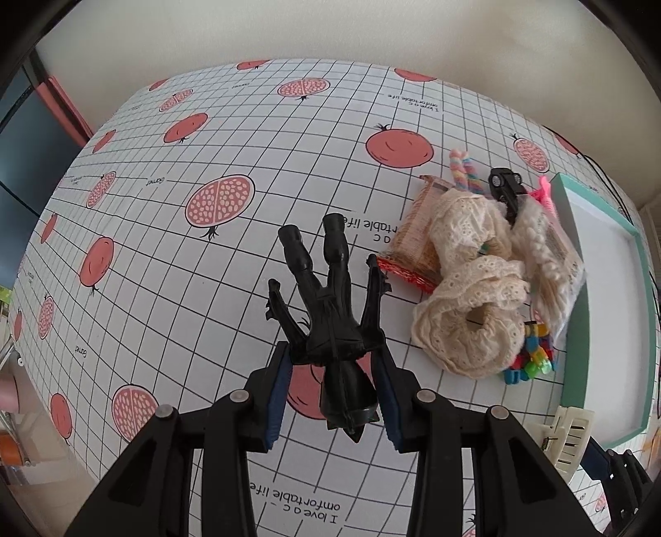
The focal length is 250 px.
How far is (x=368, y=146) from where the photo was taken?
0.723 ft

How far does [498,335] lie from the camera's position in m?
0.123

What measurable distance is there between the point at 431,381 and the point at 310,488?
0.110 m

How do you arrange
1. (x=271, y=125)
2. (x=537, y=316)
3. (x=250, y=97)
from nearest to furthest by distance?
(x=537, y=316) → (x=271, y=125) → (x=250, y=97)

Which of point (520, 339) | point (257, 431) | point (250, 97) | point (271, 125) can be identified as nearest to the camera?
point (257, 431)

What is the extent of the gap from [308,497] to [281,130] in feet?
1.097

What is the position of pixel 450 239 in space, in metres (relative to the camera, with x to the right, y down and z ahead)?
(0.069, -0.025, 0.131)

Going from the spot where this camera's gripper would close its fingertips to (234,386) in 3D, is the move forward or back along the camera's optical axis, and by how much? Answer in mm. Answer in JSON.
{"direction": "forward", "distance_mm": 26}

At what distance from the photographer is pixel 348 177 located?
8.16 inches

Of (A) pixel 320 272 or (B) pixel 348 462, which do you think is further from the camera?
(A) pixel 320 272

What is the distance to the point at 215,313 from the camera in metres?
0.174

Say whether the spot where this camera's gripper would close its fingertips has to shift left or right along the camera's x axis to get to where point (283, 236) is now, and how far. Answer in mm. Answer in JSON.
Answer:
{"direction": "left", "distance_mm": 22}

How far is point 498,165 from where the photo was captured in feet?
0.686

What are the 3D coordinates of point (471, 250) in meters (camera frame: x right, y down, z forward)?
(0.084, -0.019, 0.131)

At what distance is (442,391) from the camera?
0.147 metres

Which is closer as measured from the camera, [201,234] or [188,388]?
[188,388]

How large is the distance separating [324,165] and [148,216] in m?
0.191

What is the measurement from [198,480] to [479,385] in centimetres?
21.8

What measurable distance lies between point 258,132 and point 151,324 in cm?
22.4

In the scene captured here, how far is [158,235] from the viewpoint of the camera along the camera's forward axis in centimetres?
20.2

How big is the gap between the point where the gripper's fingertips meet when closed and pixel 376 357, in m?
0.035

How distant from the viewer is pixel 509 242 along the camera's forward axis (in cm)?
13.7

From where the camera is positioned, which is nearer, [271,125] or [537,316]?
[537,316]

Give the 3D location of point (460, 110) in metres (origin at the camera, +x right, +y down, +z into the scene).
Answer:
(0.173, -0.228, 0.244)

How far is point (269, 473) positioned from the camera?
13.5 cm

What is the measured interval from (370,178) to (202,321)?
18.1 centimetres

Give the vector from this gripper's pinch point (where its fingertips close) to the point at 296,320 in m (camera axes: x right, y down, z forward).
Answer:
(-0.022, -0.010, 0.040)
